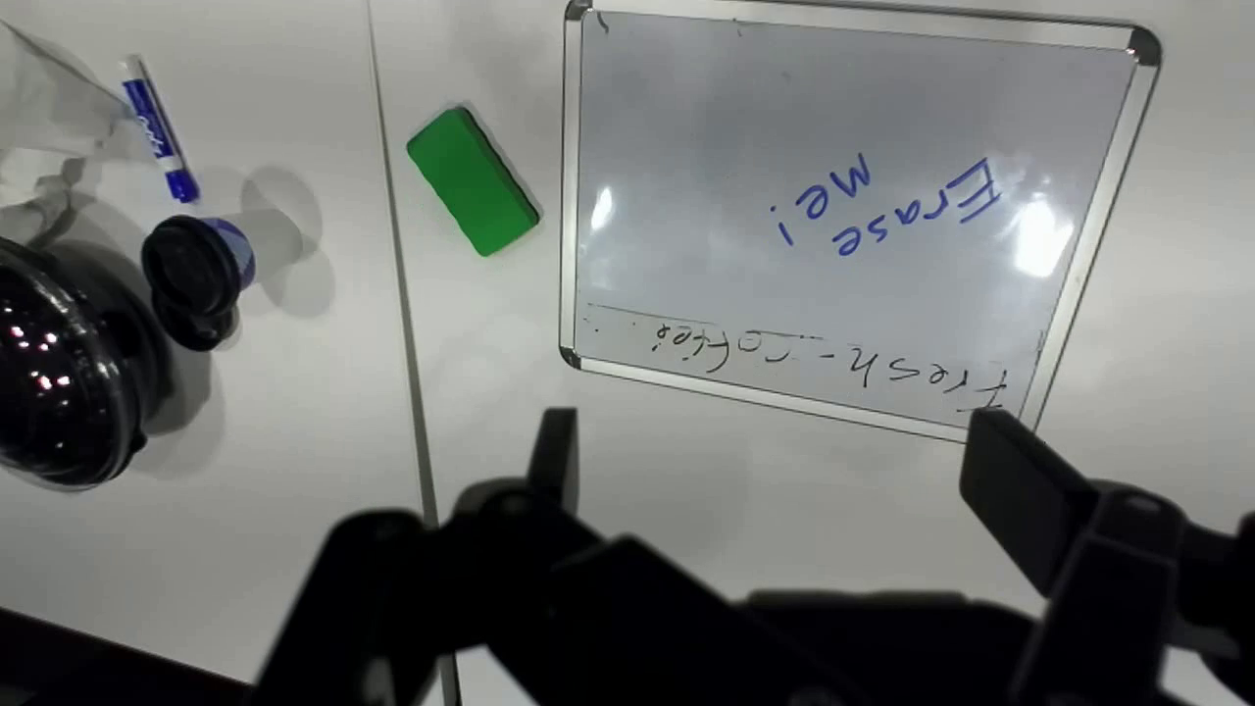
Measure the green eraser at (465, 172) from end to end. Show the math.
Physical size: about 10.4 cm
Edges: (431, 123), (512, 241)
Apparent size = sqrt((512 - 431)^2 + (241 - 123)^2) = 143 px
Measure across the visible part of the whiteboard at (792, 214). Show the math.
Physical size: about 36.3 cm
Edges: (563, 197), (1100, 237)
Apparent size = sqrt((1100 - 563)^2 + (237 - 197)^2) = 538 px
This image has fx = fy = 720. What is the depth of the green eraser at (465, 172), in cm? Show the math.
Distance from the camera = focal length * physical size / apparent size = 720 * 10.4 / 143 = 52.4 cm
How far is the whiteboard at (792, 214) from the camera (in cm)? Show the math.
Distance from the camera = focal length * physical size / apparent size = 720 * 36.3 / 538 = 48.6 cm
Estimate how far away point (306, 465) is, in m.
0.743
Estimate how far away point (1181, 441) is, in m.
0.496
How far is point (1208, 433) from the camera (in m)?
0.489
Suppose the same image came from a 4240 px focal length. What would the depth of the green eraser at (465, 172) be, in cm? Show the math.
Distance from the camera = focal length * physical size / apparent size = 4240 * 10.4 / 143 = 308.4 cm
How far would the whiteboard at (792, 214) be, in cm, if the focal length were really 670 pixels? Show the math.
Distance from the camera = focal length * physical size / apparent size = 670 * 36.3 / 538 = 45.2 cm
